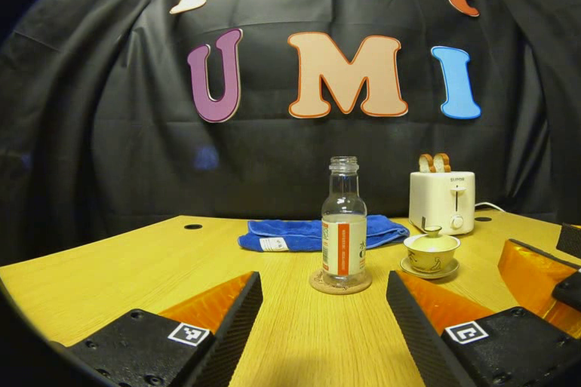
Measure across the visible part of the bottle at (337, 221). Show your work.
Physical span ≈ 5.5 cm
Opposite edges: (322, 222), (366, 220)
Span in the image = sqrt((366 - 322)^2 + (222 - 220)^2) = 44 px
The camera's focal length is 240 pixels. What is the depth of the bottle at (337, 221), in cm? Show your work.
Distance from the camera = focal length * physical span / span in the image = 240 * 5.5 / 44 = 30.0 cm
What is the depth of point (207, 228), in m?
0.600
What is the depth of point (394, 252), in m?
0.420
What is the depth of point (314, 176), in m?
0.685
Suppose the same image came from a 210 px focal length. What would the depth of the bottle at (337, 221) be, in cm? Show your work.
Distance from the camera = focal length * physical span / span in the image = 210 * 5.5 / 44 = 26.2 cm
